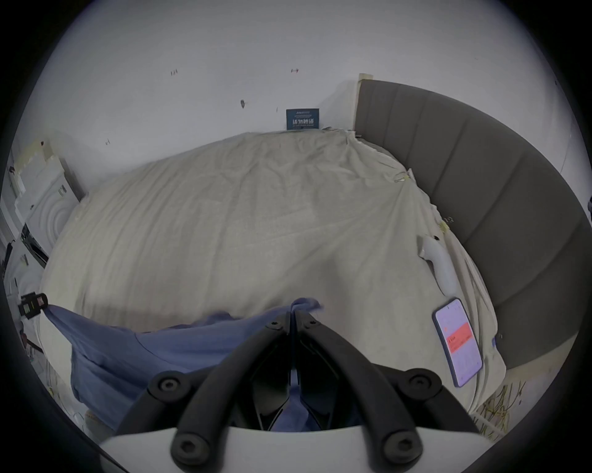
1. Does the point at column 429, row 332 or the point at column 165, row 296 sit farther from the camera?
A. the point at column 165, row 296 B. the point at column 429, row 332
A.
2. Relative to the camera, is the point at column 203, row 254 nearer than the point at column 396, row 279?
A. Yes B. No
B.
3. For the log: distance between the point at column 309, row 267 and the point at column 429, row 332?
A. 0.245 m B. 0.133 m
A.
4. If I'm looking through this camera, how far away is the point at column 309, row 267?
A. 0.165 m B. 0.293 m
B.
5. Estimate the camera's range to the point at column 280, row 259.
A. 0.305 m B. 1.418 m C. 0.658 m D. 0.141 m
A.
